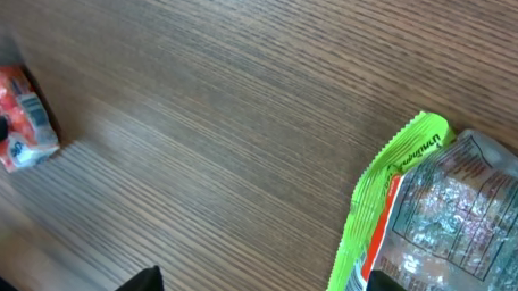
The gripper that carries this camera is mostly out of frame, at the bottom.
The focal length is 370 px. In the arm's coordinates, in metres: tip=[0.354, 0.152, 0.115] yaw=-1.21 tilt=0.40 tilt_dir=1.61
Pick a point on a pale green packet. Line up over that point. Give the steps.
Pale green packet: pixel (424, 135)
Spot straight below the gripper: (348, 151)
Offset right in the picture ≈ 0.037 m
Offset up in the picture ≈ 0.019 m
Picture right, in the arm's axes = (cos(yaw), sin(yaw)) = (cos(-1.21), sin(-1.21)) = (0.353, -0.936)
Picture up, in the arm's axes = (-sin(yaw), cos(yaw)) = (0.936, 0.353)
Move = offset right × picture right + offset up × picture up = 0.037 × (0.353, -0.936) + 0.019 × (0.936, 0.353) = (0.031, -0.028) m
Target = tip + move = (0.354, 0.152) + (0.031, -0.028) = (0.385, 0.124) m
Distance to move = √(0.031² + (-0.028)²) = 0.042 m
Lined up already (within 0.02 m)? 0.042 ≥ 0.02, so no
